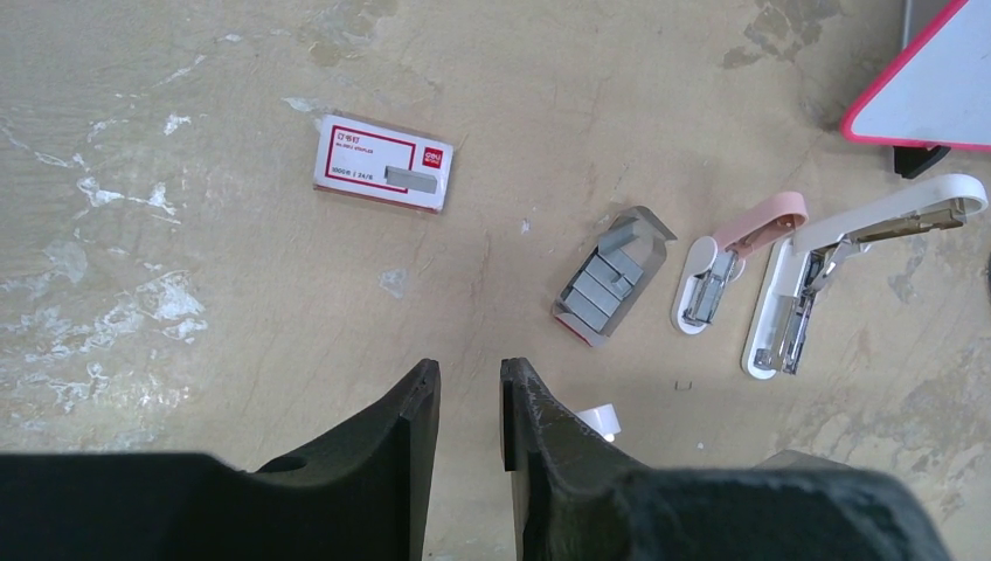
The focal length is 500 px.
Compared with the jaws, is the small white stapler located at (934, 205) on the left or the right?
Right

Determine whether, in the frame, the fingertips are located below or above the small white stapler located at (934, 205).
Below

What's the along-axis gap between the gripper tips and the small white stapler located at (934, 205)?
138 mm

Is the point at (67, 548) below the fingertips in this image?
Yes

